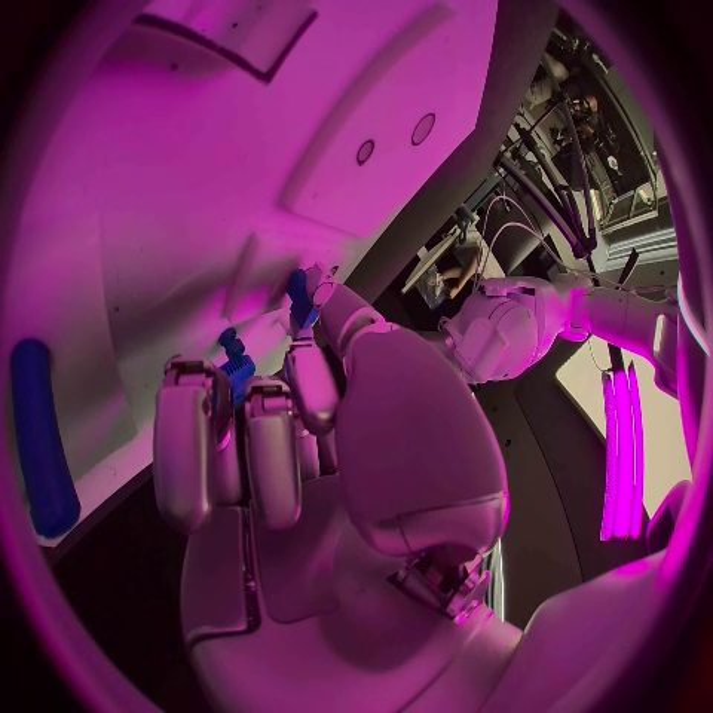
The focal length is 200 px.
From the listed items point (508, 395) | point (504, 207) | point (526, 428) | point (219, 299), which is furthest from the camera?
point (508, 395)

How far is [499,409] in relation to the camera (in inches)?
78.95

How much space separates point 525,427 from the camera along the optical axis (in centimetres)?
152.4

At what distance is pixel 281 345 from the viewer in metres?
0.241

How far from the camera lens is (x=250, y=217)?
7.5cm

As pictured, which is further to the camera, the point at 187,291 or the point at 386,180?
the point at 386,180

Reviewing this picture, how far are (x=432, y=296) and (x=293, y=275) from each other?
203.1cm

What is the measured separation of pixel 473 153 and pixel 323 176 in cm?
29.2

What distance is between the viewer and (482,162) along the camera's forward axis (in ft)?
0.876

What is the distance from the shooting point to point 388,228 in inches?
8.53

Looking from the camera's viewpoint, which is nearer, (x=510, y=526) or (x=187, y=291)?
(x=187, y=291)

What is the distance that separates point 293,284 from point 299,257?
0.57 inches

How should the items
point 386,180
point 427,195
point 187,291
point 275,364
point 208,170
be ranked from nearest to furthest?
point 208,170
point 187,291
point 386,180
point 427,195
point 275,364

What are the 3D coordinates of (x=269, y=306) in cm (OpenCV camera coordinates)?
(-5.8, -2.9, 13.4)

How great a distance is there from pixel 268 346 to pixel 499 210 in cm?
162.3

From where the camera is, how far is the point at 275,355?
0.835 feet

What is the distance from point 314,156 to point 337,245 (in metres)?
0.083

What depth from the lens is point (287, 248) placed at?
10.4cm

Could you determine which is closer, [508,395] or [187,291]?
[187,291]

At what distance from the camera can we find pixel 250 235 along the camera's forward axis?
0.269 feet

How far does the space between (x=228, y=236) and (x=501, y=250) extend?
163.6 centimetres

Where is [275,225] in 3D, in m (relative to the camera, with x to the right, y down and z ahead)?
(-0.038, -0.054, 0.089)

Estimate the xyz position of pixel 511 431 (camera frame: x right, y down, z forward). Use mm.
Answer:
(1686, 630, 1648)
